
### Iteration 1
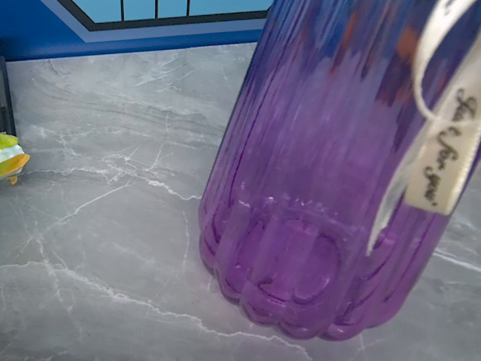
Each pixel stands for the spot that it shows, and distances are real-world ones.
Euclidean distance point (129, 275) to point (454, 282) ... 7.1 inches

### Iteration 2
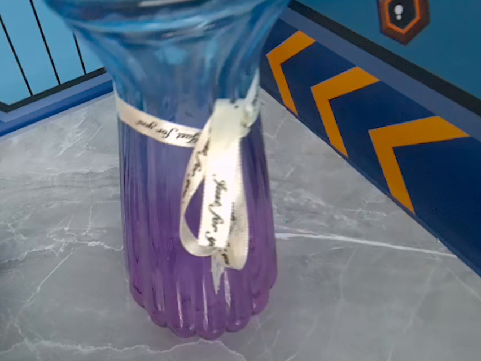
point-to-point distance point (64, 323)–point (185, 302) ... 4.3 inches
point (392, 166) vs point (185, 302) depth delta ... 7.0 inches
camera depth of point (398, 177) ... 16.1 inches
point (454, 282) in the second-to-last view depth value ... 9.9 inches
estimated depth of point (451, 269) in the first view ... 10.1 inches

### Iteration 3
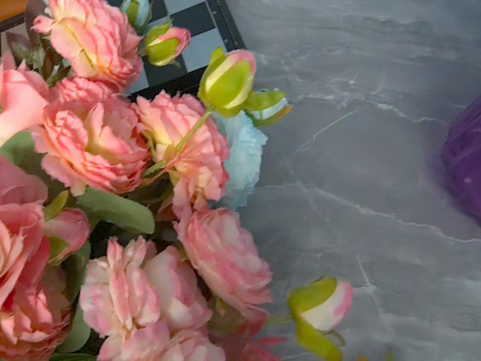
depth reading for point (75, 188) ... 7.2 inches
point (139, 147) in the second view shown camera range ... 6.7 inches
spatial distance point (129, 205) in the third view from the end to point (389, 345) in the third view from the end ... 6.3 inches
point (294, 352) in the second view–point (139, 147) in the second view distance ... 6.9 inches
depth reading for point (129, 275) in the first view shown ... 8.2 inches
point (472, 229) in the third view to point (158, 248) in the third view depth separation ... 3.4 inches
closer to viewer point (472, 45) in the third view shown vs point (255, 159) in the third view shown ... point (255, 159) in the third view shown
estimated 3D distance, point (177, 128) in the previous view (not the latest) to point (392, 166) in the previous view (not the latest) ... 11.8 inches
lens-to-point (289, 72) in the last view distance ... 15.0 inches
